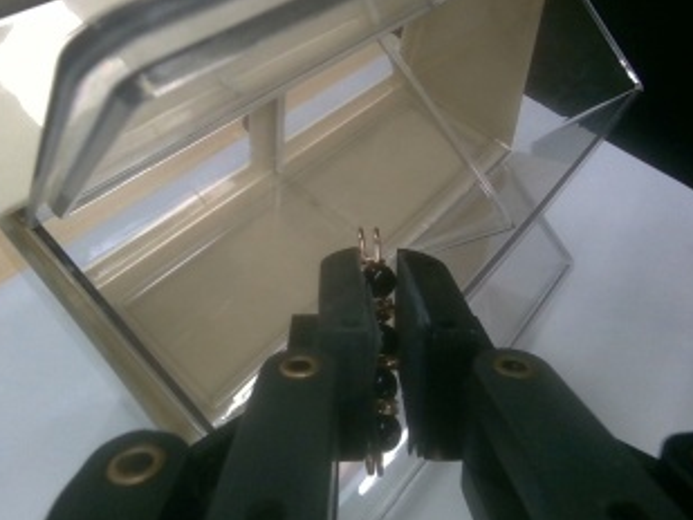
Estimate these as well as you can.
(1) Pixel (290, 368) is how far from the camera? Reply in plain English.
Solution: 7.0 cm or so.
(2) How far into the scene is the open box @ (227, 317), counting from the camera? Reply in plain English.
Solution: Close to 22.4 cm.
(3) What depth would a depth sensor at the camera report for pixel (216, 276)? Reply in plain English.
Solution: Approximately 23.3 cm.
